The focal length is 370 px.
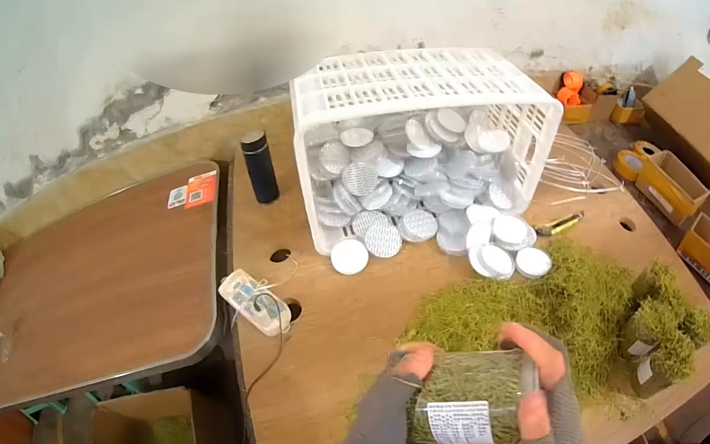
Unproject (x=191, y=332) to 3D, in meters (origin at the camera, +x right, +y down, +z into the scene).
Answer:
(-0.379, 0.225, 0.761)

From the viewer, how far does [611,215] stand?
35.61 inches

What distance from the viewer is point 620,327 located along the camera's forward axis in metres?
0.627

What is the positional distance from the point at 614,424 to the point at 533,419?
1.820 ft

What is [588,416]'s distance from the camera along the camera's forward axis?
545 millimetres

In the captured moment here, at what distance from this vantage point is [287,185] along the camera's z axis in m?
1.078

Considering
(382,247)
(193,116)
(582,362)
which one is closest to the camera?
(582,362)

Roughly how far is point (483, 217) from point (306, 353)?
509 millimetres

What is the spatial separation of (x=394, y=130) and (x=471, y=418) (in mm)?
765

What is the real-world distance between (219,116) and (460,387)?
116.6 cm

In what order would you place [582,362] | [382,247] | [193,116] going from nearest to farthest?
[582,362] → [382,247] → [193,116]

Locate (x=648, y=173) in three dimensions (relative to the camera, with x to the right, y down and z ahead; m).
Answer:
(0.976, -0.216, 0.980)

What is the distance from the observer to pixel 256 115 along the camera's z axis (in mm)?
1180

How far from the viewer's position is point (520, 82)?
74.3 centimetres

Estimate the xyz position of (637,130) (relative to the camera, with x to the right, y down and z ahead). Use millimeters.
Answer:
(1245, -490, 1326)

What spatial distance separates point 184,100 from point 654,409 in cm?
151.3

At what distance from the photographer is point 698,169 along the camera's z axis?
106.4 cm

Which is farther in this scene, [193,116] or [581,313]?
[193,116]

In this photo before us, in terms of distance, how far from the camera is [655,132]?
1.249 m

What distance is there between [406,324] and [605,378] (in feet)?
1.460

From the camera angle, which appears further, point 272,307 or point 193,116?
point 193,116

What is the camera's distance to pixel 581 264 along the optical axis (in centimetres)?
72.3
